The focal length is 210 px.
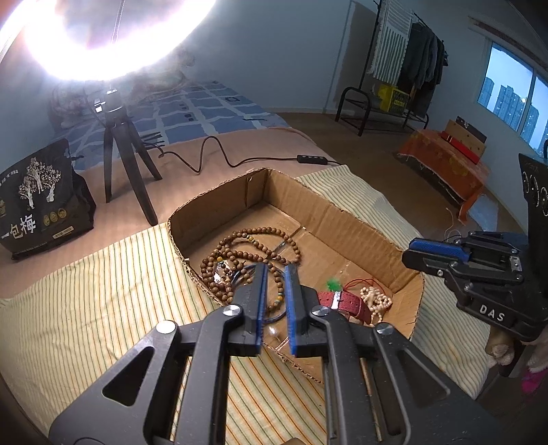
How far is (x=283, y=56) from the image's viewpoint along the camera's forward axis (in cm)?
134.4

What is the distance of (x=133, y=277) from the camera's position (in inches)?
8.14

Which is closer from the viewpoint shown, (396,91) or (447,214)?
(447,214)

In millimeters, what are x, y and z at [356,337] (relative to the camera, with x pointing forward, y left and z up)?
(66, -31, -46)

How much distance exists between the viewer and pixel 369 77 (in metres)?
1.69

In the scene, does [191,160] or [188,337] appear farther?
[191,160]

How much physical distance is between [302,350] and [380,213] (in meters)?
0.35

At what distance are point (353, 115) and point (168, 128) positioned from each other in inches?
82.72

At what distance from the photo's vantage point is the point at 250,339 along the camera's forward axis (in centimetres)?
6.5

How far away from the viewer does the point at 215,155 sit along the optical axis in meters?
0.43

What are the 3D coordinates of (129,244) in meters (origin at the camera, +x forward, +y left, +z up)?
(0.236, 0.197, -0.038)

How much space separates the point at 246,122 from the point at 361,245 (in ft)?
1.76

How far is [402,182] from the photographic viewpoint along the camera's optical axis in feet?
3.80

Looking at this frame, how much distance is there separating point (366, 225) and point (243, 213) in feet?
0.56

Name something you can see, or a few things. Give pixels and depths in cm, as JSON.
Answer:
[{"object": "red strap", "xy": [346, 303], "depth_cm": 16.3}, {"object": "open cardboard box", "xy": [343, 218], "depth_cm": 25.6}]

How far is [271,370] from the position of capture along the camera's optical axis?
0.542 ft

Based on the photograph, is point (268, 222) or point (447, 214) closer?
point (268, 222)

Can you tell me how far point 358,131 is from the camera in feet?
5.55
